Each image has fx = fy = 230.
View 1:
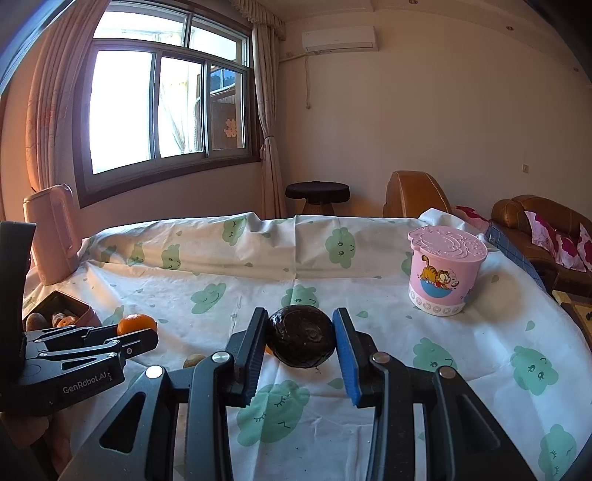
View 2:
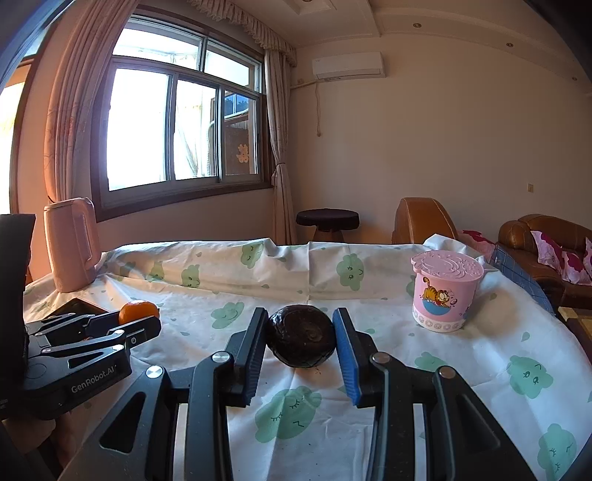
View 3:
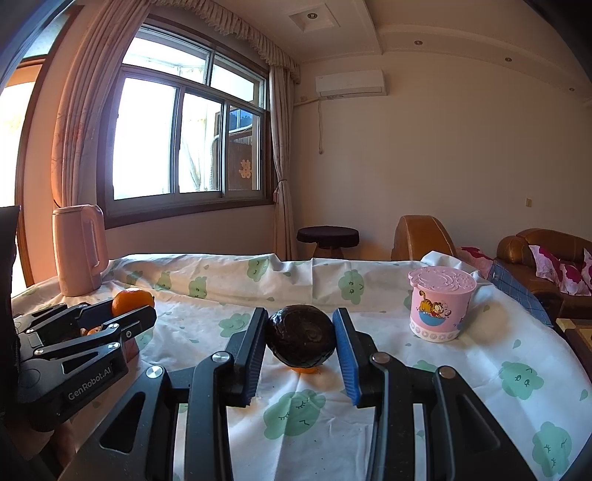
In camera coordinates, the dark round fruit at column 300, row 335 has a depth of 0.11 m.
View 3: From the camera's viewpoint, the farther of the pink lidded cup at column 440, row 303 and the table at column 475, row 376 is the pink lidded cup.
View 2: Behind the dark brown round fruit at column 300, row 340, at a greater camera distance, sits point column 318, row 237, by 2.05 m.
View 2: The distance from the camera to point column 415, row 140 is 1.87 m.
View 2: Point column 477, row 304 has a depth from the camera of 0.24 m.
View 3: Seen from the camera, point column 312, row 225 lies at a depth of 2.63 m.
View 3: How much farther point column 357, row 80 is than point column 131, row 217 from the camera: 0.83 m.
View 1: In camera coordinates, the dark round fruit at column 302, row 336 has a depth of 0.10 m.
